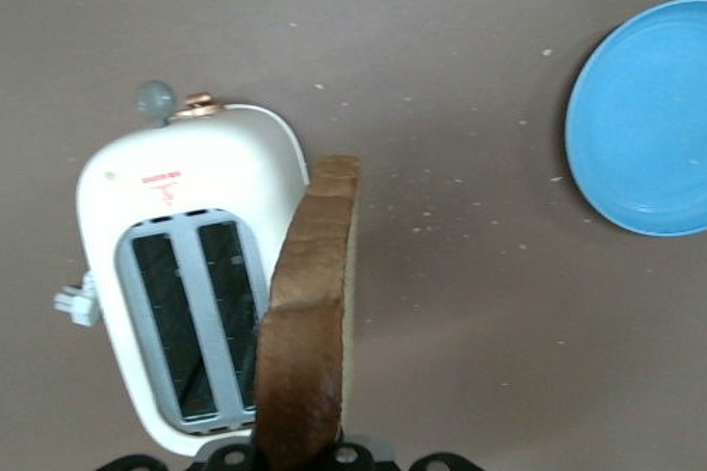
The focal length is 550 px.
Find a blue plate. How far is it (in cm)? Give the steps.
Pixel: (673, 120)
Edge pixels: (673, 2), (673, 235)
Span in pixels = 235 - 2 = 233 px
Real span ≈ 19.8 cm
Distance from the camera = focal length · real span / span in pixels = 550 · 19.8 / 233 = 46.7 cm
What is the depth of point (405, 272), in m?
0.505
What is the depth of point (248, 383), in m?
0.361
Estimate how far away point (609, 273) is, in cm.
50.8
